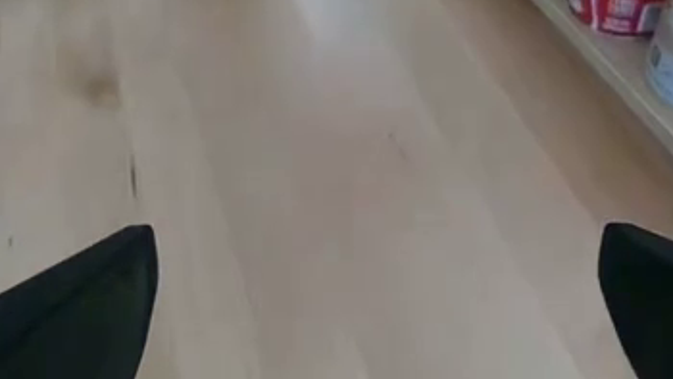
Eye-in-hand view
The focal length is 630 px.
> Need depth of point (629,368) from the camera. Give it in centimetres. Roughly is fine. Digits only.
30
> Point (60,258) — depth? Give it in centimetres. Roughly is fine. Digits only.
39
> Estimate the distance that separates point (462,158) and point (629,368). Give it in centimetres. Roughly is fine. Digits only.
14
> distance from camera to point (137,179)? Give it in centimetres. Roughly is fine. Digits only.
41
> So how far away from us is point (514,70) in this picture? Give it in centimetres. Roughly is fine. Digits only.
39
